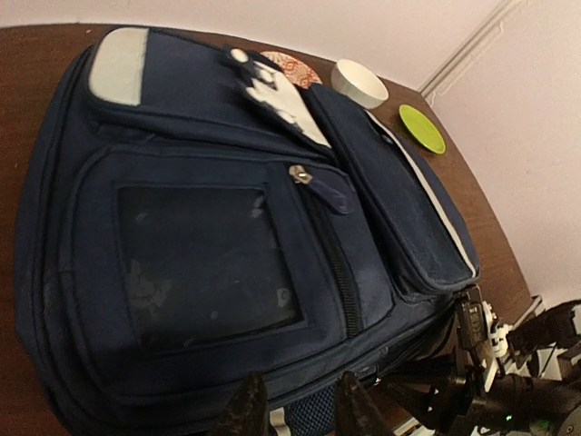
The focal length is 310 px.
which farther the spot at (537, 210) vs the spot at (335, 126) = the spot at (537, 210)
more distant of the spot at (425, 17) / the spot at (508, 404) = the spot at (425, 17)
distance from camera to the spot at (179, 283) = 0.13 m
